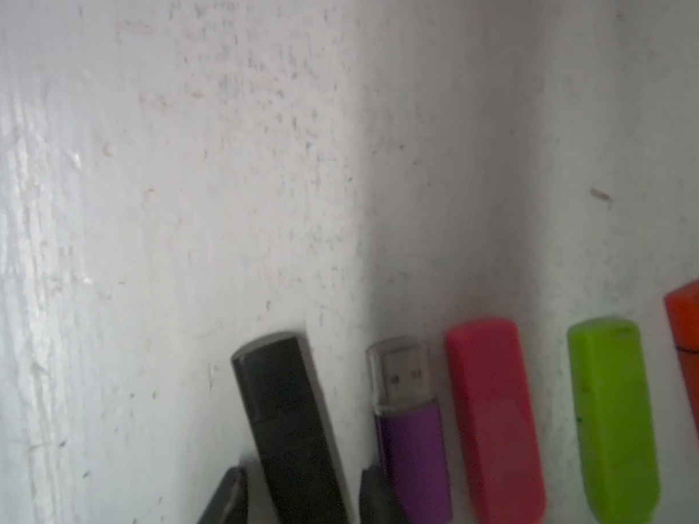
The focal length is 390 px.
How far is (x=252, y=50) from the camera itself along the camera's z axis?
3.77 inches

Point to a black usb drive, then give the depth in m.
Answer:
[290,446], 0.091 m

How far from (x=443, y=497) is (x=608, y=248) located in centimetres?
8.5

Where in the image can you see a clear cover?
(402, 373)

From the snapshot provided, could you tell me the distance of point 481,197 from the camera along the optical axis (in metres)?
0.116

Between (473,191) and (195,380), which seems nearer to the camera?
(195,380)

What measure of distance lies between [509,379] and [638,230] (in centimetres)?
6.5

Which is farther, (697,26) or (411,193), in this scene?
(697,26)

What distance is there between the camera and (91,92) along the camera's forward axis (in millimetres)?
84

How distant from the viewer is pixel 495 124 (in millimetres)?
117

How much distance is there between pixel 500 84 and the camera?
0.385ft

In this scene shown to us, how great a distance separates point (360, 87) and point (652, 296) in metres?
0.111

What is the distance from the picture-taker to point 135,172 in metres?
0.087

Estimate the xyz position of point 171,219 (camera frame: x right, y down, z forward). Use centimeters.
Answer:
(-4.4, -1.0, 9.0)

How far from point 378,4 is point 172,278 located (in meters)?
0.086

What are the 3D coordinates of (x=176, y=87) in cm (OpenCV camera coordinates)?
(-4.2, -3.9, 9.0)

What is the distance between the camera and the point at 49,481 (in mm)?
82

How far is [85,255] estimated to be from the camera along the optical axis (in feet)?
0.276

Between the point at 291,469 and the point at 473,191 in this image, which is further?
the point at 473,191
